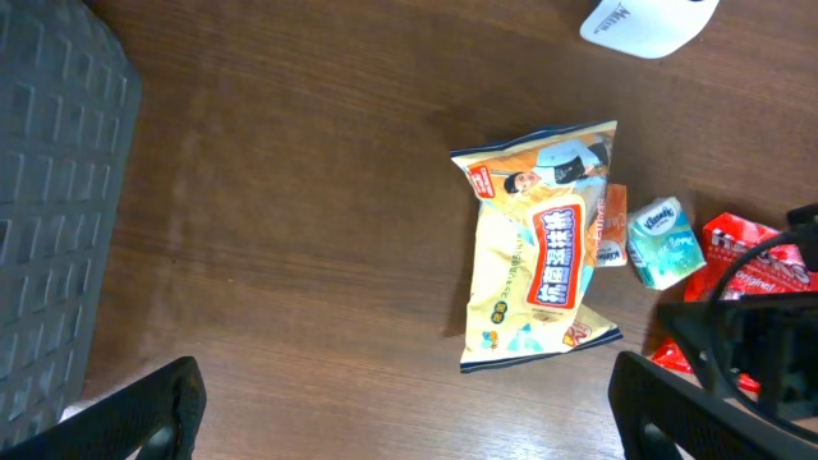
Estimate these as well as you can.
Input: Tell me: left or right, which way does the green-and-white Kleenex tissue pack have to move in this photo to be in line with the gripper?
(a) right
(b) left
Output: b
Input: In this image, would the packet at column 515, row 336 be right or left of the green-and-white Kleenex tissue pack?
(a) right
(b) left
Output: b
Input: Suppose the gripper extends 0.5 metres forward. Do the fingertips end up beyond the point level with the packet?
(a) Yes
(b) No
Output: a
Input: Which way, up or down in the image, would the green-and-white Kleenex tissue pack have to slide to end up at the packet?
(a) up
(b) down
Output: b
